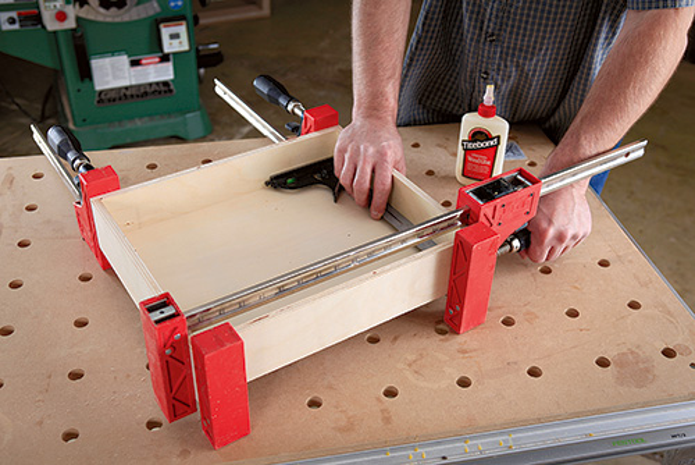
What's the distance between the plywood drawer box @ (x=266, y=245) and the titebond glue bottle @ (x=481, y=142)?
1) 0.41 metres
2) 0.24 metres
1
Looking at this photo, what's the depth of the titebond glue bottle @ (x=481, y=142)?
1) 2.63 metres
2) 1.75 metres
2
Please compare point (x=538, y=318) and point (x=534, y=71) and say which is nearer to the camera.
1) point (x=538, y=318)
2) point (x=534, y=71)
1
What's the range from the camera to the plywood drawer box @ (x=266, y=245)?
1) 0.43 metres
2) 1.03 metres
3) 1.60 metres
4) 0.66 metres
3
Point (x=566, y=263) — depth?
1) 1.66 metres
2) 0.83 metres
1
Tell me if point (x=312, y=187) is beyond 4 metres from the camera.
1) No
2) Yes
1
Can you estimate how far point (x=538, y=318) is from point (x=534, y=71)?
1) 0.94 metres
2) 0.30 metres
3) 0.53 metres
3
